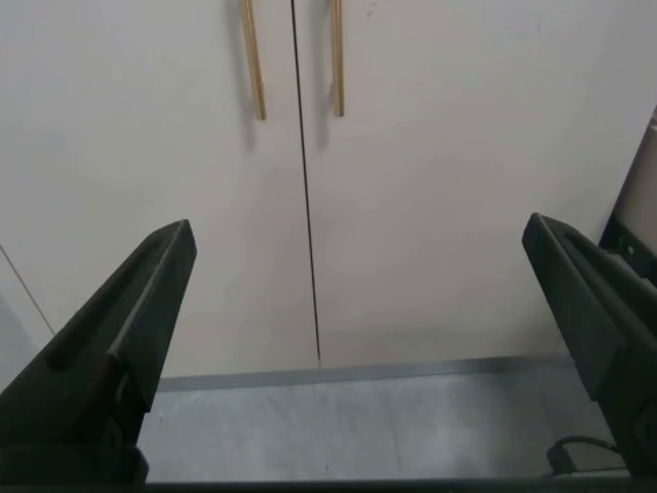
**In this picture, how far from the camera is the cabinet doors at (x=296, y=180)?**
Estimated at 20.5 in.

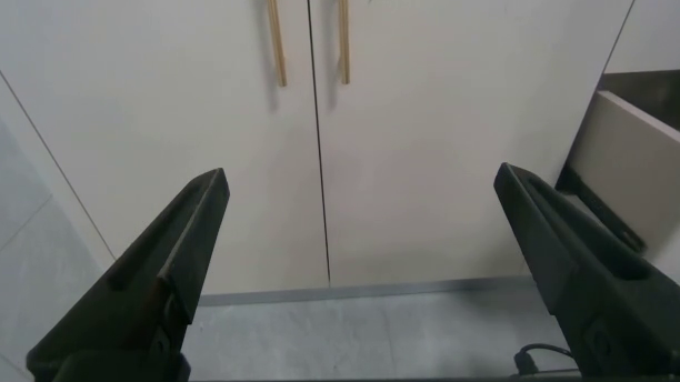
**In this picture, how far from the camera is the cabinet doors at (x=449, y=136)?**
Estimated at 21.5 in.

